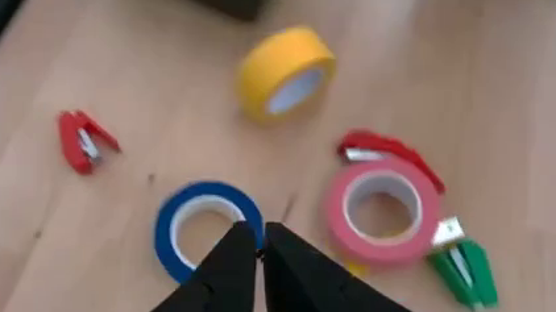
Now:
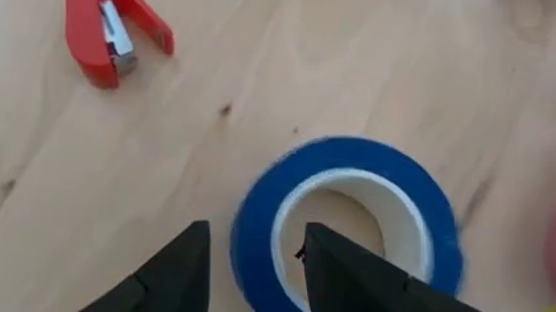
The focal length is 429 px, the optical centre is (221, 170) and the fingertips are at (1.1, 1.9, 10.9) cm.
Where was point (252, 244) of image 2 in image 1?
[162, 240]
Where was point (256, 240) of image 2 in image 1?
[164, 237]
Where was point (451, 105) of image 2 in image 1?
[274, 158]
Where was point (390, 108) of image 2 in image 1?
[242, 164]
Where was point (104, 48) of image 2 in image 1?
[83, 154]
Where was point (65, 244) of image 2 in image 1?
[72, 260]
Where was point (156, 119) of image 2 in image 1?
[114, 186]
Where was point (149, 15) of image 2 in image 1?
[105, 134]
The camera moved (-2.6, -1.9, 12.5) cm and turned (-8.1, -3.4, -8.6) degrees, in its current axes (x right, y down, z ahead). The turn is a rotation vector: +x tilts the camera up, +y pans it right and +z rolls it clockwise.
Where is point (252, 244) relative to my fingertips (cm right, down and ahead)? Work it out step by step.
In image 1: (162, 240)
Lens distortion: small
Corrected for the turn = (162, 240) rotated by (8.1, 3.4, 8.6) degrees = (183, 171)
Disparity in y = 171 - 244 = -73 px
Pixels from centre = 171 - 170 = 1 px
Depth = (focal length · move down - pixels from centre · move ahead) / disparity = (429 · (-1.9) - 1 · 12.5) / (-73) = (-815.1 - 12.5) / (-73) = -827.6 / (-73) = 11.3 cm
Right of the camera = (x - centre x) · depth / focal length = (252 - 221) · 11.3 / 429 = 0.8 cm
Down from the camera = (y - centre y) · depth / focal length = (244 - 170) · 11.3 / 429 = 1.9 cm
From the fingertips = (right, down, depth) - fingertips = (0.8, 1.9, 11.3) - (1.1, 1.9, 10.9) = (-0.3, 0.0, 0.4) cm
If I closed now, would that point be between the fingertips? yes
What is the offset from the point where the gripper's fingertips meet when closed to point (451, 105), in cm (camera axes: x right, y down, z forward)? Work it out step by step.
In image 1: (274, 158)
Lens distortion: small
Corrected for the turn = (274, 158) rotated by (8.1, 3.4, 8.6) degrees = (307, 107)
Disparity in x = 307 - 451 = -144 px
Pixels from centre = 307 - 221 = 86 px
Depth = (focal length · move right - pixels from centre · move ahead) / disparity = (429 · (-2.6) - 86 · 12.5) / (-144) = (-1115.4 - 1075) / (-144) = -2190.4 / (-144) = 15.2 cm
Right of the camera = (x - centre x) · depth / focal length = (451 - 221) · 15.2 / 429 = 8.1 cm
Down from the camera = (y - centre y) · depth / focal length = (105 - 170) · 15.2 / 429 = -2.3 cm
From the fingertips = (right, down, depth) - fingertips = (8.1, -2.3, 15.2) - (1.1, 1.9, 10.9) = (7.0, -4.2, 4.3) cm
If I closed now, would that point be between the fingertips? no
